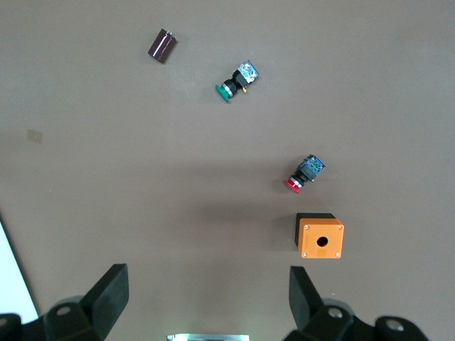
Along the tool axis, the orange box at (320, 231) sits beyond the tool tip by 14 inches.
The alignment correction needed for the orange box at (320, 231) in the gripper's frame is 7 inches right and 4 inches down.
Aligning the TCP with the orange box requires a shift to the right.
